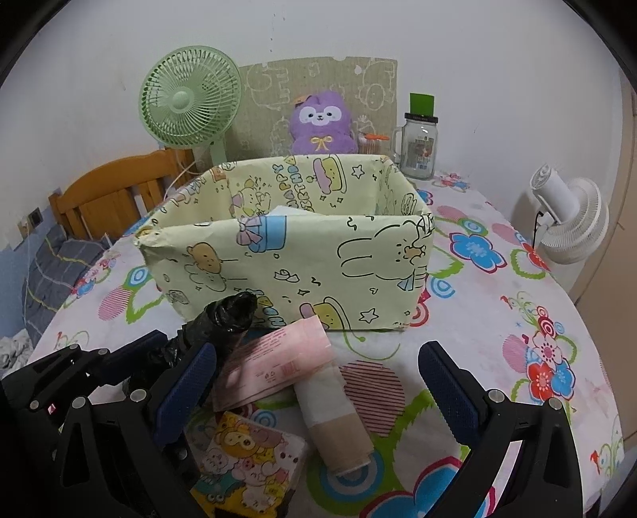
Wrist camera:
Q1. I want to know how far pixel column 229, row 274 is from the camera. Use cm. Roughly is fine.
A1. Somewhere near 15 centimeters.

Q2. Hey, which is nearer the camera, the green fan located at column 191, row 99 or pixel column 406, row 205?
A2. Pixel column 406, row 205, I think.

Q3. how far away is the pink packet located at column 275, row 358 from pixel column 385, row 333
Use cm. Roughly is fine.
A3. The distance is about 9 centimeters.

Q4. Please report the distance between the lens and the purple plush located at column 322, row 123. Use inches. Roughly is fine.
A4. Close to 17 inches.

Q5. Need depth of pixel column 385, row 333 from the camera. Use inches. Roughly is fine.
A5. Close to 7 inches.

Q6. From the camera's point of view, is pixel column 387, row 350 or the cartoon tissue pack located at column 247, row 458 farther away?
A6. That would be pixel column 387, row 350.

